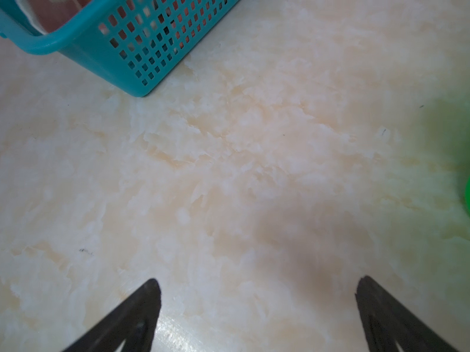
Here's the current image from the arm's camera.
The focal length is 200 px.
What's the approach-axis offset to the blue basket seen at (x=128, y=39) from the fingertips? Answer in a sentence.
The axial distance from the jaws to the blue basket seen at (x=128, y=39) is 16.6 cm.
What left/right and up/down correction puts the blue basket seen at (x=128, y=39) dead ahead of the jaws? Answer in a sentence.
To point right at the blue basket seen at (x=128, y=39), I need to shift 12.2 cm to the left and 11.2 cm up.
